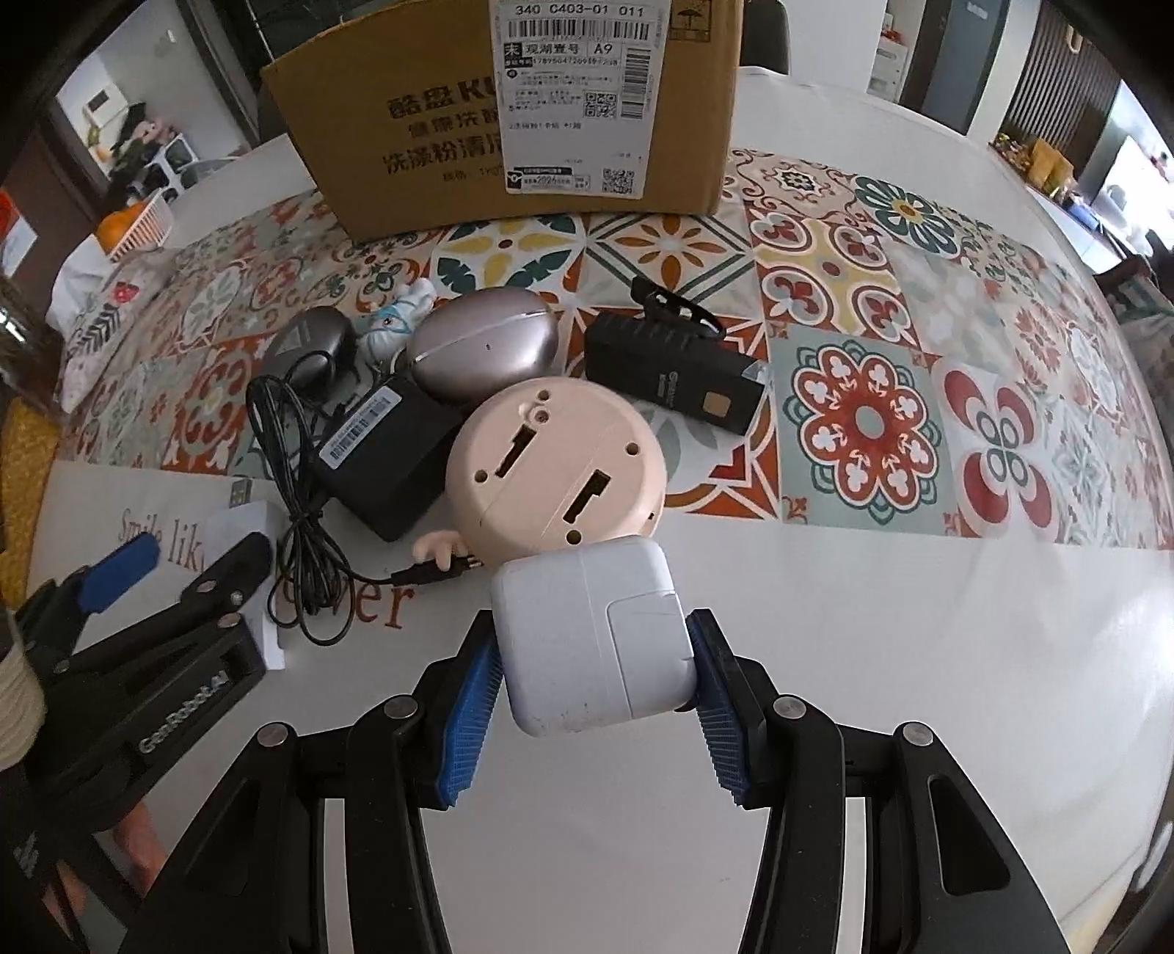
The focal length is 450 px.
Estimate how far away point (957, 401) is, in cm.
17.4
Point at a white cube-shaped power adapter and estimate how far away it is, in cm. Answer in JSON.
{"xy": [588, 661], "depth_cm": 9.7}
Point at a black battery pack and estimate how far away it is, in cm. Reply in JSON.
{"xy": [668, 368], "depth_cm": 16.0}
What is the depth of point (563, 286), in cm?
20.8
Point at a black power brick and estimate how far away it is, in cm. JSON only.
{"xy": [389, 456], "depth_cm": 15.0}
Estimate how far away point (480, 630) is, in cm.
10.4
